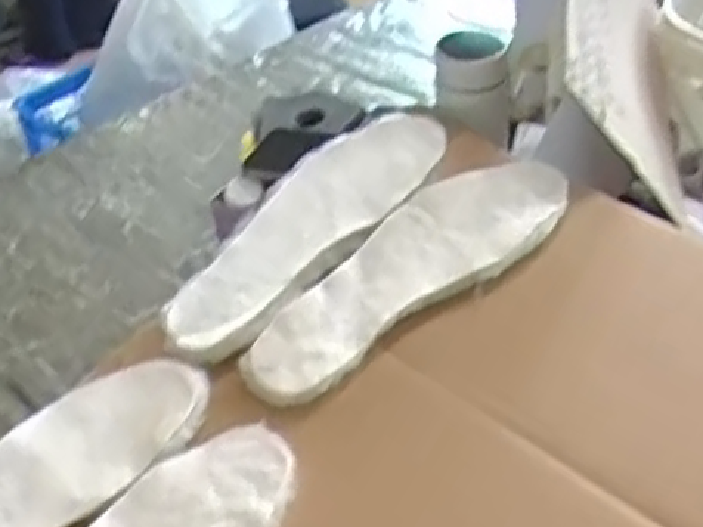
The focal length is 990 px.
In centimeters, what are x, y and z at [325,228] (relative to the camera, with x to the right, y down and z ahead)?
(-2.0, -2.7, 76.8)

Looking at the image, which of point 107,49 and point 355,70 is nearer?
point 355,70

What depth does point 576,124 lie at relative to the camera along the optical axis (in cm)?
79.5

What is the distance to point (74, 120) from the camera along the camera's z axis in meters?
1.795

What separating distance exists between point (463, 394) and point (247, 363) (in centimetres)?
14.9

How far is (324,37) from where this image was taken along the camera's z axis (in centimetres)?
137.3

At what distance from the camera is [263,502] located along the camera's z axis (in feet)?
1.977

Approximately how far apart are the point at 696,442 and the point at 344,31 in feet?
2.962

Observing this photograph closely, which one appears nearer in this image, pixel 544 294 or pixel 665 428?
pixel 665 428

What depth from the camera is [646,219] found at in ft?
2.446

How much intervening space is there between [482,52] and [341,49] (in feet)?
1.784

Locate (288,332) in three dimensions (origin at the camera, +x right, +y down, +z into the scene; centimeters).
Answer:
(-4.4, 4.8, 69.4)

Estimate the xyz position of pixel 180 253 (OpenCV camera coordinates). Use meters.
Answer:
(-0.172, -0.010, 1.002)

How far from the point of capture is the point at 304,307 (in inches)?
27.87

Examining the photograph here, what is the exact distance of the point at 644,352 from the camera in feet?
2.200

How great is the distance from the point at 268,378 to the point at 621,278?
0.840ft

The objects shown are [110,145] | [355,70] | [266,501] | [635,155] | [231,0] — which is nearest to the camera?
[266,501]

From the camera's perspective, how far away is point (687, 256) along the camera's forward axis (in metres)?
0.706

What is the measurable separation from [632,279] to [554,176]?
10.6 cm

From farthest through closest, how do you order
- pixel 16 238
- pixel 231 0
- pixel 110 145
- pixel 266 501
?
pixel 231 0
pixel 110 145
pixel 16 238
pixel 266 501

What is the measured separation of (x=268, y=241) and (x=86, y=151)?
480mm

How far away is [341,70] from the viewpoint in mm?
1303

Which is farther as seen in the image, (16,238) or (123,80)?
(123,80)
